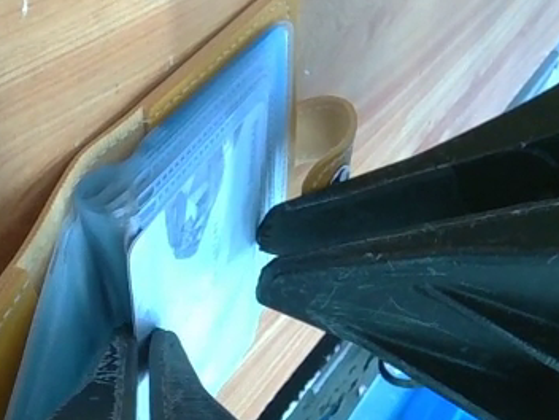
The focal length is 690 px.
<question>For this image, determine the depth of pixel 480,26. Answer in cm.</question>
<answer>37.7 centimetres</answer>
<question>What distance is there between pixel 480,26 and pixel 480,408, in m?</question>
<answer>0.253 metres</answer>
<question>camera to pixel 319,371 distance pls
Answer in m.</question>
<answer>0.375 metres</answer>
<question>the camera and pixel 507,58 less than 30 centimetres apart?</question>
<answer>no</answer>
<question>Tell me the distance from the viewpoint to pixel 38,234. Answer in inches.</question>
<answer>4.4 inches</answer>
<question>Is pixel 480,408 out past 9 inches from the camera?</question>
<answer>no</answer>
